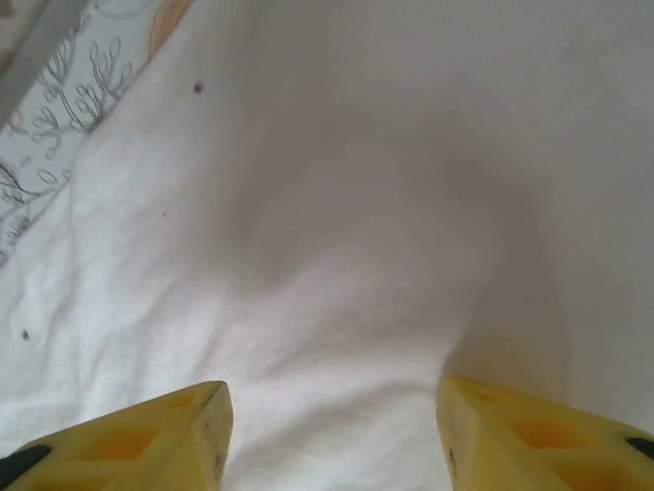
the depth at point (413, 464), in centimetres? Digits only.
10.4
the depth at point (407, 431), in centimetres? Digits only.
10.3
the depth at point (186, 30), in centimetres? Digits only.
11.1
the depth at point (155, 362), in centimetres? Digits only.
13.7
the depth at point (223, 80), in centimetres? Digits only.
10.9
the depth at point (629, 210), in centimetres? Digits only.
7.7
